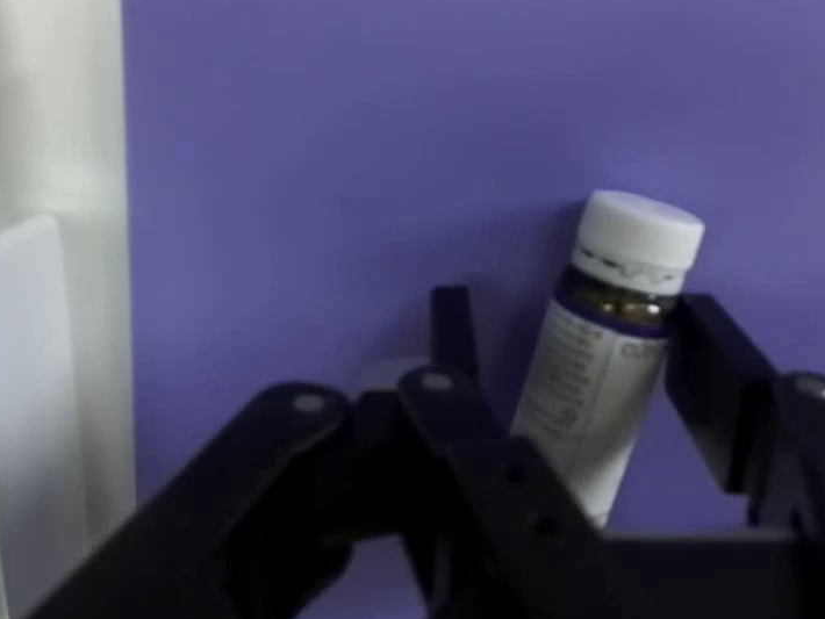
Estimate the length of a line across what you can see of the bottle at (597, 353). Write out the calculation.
Actual size ≈ 2.3 cm
Edge pixels: (540, 335), (659, 373)
Size in the image = √((659 − 540)² + (373 − 335)²) = 125 px
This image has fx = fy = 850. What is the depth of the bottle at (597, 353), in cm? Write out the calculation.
Distance from the camera = focal length × actual size / size in the image = 850 × 2.3 / 125 = 15.6 cm
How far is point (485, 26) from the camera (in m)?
0.16
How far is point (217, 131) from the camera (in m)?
0.17
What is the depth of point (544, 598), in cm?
7.6
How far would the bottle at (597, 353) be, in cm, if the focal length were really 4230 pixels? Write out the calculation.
Distance from the camera = focal length × actual size / size in the image = 4230 × 2.3 / 125 = 77.8 cm
